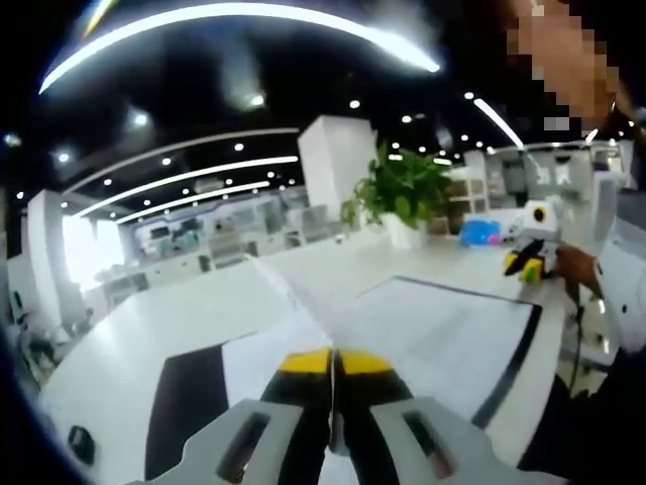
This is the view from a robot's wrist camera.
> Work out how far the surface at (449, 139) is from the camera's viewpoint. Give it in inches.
Close to 158.0 in.
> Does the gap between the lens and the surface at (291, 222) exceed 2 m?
yes
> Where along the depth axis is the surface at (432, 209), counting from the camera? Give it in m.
About 0.769 m from the camera.
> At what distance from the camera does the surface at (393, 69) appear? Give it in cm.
The surface at (393, 69) sits about 220.3 cm away.
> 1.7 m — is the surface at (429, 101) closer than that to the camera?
no
